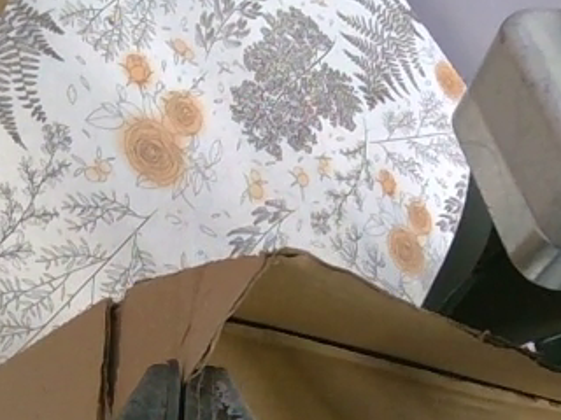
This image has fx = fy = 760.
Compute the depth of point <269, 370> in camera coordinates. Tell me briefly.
Depth: 17.9 cm.
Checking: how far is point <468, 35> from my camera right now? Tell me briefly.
73.9 cm from the camera.
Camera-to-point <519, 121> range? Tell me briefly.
That's 17.2 cm.
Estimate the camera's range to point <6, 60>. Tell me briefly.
It's 40.3 cm away.
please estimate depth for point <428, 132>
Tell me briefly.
The camera is 66.3 cm from point <428, 132>.
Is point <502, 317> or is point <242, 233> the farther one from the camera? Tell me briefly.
I think point <242, 233>.
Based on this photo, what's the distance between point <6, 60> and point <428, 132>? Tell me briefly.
Best guess: 37.6 cm.
